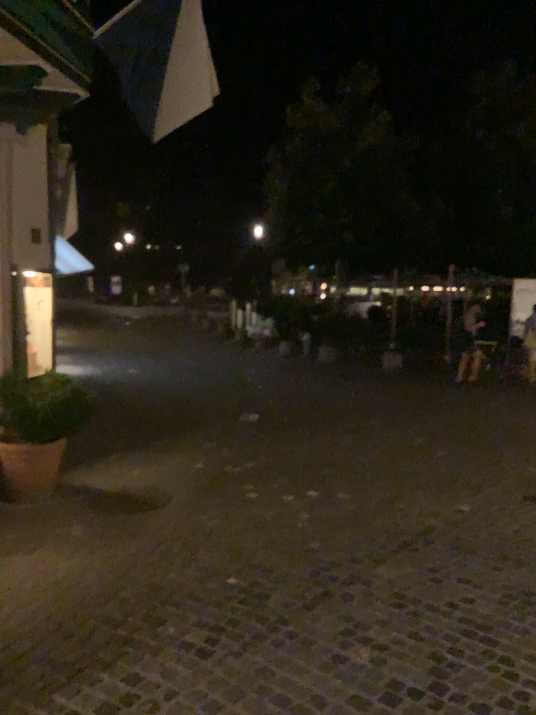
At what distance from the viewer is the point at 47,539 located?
13.3ft

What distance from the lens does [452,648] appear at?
2.88m

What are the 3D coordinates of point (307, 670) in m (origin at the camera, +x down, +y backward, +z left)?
(1.41, -2.66, -0.18)

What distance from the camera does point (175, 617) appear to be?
3.08 metres

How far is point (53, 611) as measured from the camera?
3113mm

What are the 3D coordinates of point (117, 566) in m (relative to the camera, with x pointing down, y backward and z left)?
(1.32, -3.66, 0.91)

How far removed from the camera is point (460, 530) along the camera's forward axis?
14.5 ft

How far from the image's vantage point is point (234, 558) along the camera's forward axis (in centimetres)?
381

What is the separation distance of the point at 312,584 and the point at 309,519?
1.06 m

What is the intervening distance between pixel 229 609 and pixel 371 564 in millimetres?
1052

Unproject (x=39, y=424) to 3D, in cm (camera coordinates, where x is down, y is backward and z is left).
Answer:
(58, -466, 176)

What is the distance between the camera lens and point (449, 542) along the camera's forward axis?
13.7 ft

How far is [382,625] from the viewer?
10.0ft

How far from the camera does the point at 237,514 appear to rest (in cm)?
464
